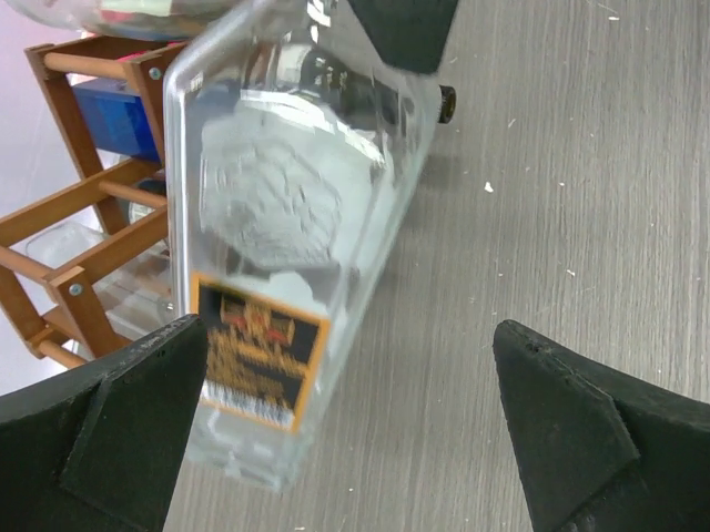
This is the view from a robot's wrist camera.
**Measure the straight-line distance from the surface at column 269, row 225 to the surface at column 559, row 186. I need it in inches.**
roughly 14.3in

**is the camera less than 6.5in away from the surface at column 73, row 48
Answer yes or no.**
no

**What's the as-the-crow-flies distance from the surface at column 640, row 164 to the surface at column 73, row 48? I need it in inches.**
roughly 18.2in

